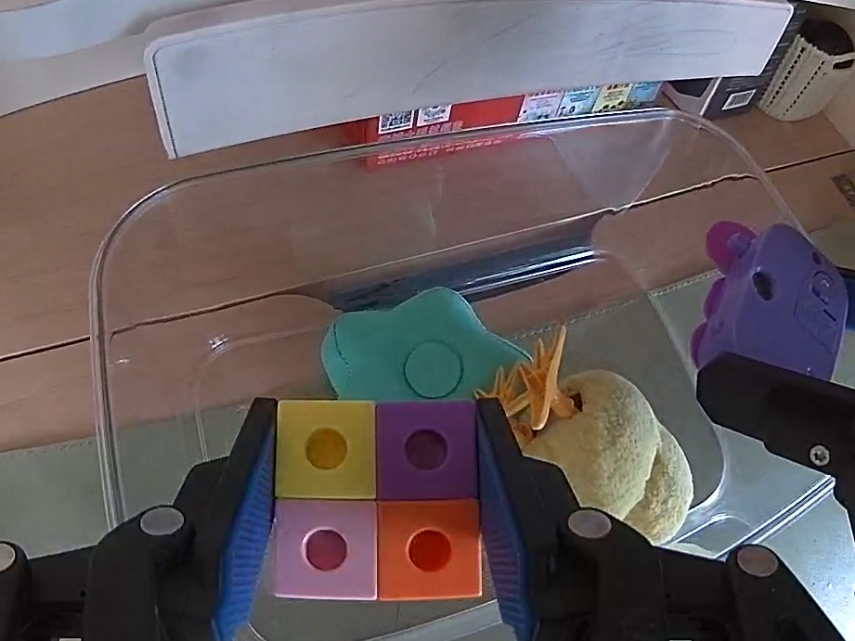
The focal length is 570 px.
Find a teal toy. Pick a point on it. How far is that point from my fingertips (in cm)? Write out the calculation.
Where the fingertips would meet: pixel (372, 417), depth ~ 13.1 cm
Teal toy: pixel (426, 350), depth ~ 21.1 cm
Forward = object depth - fingertip depth = 21.1 - 13.1 = 8.0 cm
Right of the fingertips ~ 2.0 cm
Down from the fingertips ~ -0.4 cm
Total distance = sqrt(forward**2 + right**2 + down**2) = sqrt(8.0**2 + 2.0**2 + (-0.4)**2) = 8.3 cm
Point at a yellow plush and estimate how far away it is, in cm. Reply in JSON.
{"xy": [622, 463], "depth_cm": 15.6}
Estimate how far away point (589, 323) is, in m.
0.25
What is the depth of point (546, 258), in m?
0.27
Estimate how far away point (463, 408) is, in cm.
11.1
